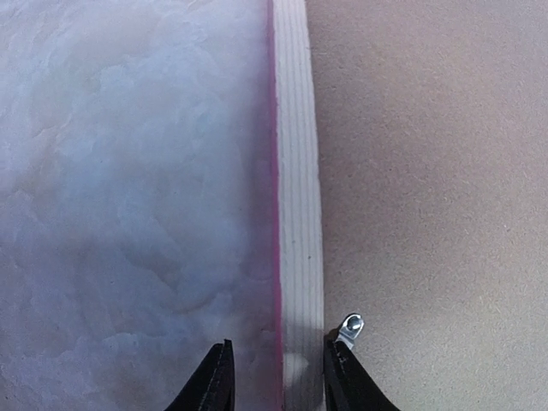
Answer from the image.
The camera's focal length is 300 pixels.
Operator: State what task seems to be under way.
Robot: gripping the edge of a flat, framed object
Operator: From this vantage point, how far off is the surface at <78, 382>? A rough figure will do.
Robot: Around 4 inches.
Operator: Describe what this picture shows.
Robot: Two black gripper fingers reach toward a pale ridged strip with a pink edge and a small metal tab, lying between a marbled surface and a flat brown board.
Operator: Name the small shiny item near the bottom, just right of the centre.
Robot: a small metal hanger or tab
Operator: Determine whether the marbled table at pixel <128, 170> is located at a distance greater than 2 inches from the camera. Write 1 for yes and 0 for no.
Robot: 1
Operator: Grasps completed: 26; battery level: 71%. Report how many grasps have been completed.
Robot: 26 grasps have been completed.
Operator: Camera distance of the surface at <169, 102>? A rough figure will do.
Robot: Around 5 inches.
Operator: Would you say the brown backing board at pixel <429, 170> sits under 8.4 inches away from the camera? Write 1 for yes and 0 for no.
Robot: 1
